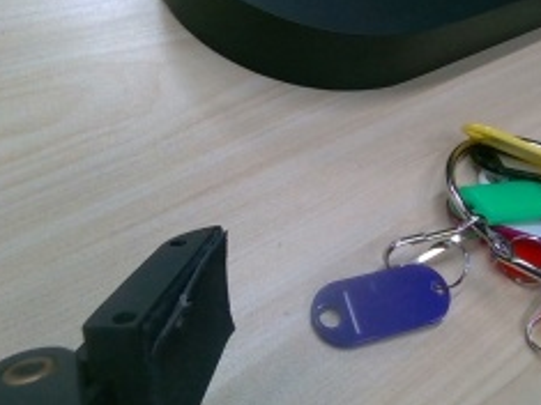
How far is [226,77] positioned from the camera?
21.0 cm

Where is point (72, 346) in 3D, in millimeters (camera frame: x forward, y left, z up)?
(144, 53, -40)

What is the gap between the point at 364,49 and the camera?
197 mm

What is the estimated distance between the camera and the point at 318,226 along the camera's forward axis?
0.576ft

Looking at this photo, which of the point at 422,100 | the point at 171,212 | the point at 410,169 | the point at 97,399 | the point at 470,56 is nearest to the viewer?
the point at 97,399

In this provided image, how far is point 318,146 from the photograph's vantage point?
0.196 m

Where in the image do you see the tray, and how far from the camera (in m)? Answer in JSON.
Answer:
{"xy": [341, 47], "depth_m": 0.195}

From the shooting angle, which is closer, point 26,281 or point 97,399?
point 97,399

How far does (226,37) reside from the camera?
0.684ft

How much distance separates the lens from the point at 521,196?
0.179m

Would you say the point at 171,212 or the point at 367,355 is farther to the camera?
the point at 171,212

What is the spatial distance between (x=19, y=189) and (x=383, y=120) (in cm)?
13.5

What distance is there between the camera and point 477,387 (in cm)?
14.8

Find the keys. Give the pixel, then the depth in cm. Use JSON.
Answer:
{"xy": [514, 215], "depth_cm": 17.3}

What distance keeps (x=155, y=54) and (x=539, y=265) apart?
17.0 centimetres

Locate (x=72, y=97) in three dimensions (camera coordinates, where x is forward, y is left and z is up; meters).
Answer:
(0.194, 0.070, 0.037)

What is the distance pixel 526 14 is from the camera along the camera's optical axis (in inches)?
9.54

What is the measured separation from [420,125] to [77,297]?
14.6 cm

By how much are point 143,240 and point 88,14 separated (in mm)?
109
